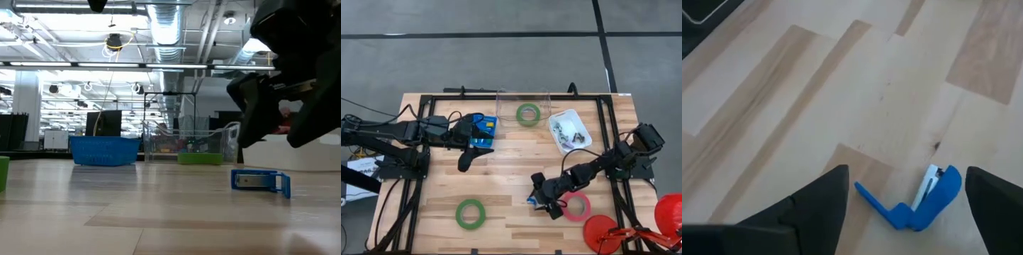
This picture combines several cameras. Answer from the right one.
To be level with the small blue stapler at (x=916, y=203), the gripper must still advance 1.8 cm.
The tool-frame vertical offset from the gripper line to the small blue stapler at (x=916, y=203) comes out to 2.8 cm down.
